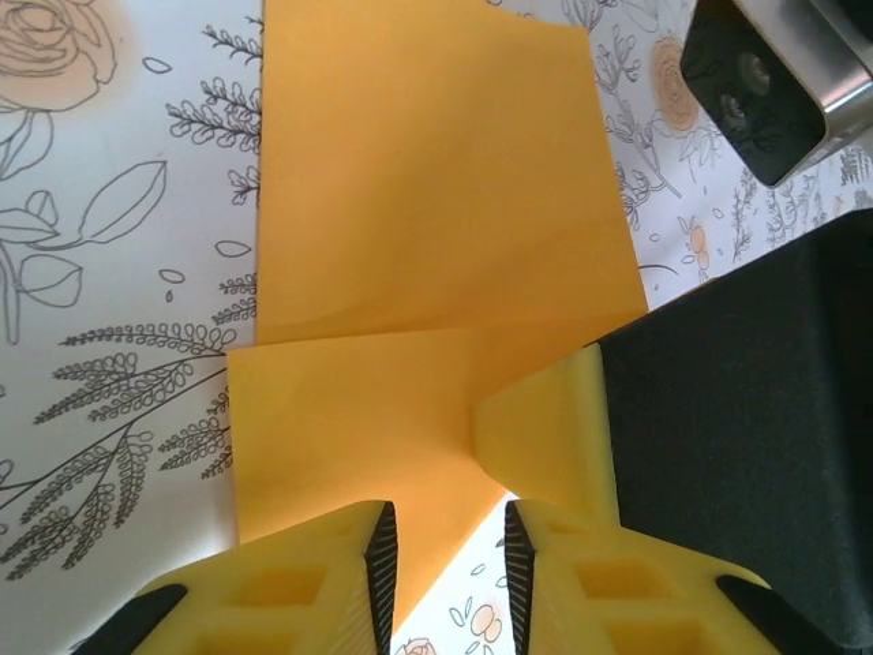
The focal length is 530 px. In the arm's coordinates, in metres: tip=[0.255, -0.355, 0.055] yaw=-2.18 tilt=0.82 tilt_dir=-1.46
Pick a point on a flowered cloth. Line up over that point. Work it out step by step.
Flowered cloth: pixel (109, 273)
Where the gripper would land: (353, 486)
Offset right in the image ≈ -0.049 m
Offset up in the image ≈ 0.045 m
Image right, in the arm's axes = (cos(yaw), sin(yaw)) = (cos(-2.18), sin(-2.18)) = (-0.572, -0.820)
Image up, in the arm's axes = (-sin(yaw), cos(yaw)) = (0.820, -0.572)
Move = offset right * image right + offset up * image up = -0.049 * (-0.572, -0.820) + 0.045 * (0.820, -0.572) = (0.065, 0.014) m
New position = tip + move = (0.255, -0.355) + (0.065, 0.014) = (0.320, -0.341) m
Distance to move = sqrt(0.065^2 + 0.014^2) = 0.066 m
Lined up before the move (within 0.02 m)? 0.066 >= 0.02, so no
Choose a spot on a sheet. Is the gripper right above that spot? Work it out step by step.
Sheet: pixel (437, 191)
Where the gripper would land: (353, 486)
Offset right in the image ≈ 0.027 m
Offset up in the image ≈ 0.074 m
Image right, in the arm's axes = (cos(yaw), sin(yaw)) = (cos(-2.18), sin(-2.18)) = (-0.572, -0.820)
Image up, in the arm's axes = (-sin(yaw), cos(yaw)) = (0.820, -0.572)
Move = offset right * image right + offset up * image up = 0.027 * (-0.572, -0.820) + 0.074 * (0.820, -0.572) = (0.045, -0.064) m
New position = tip + move = (0.255, -0.355) + (0.045, -0.064) = (0.300, -0.419) m
Distance to move = sqrt(0.045^2 + (-0.064)^2) = 0.078 m
Lined up (within 0.02 m)? 0.078 >= 0.02, so no
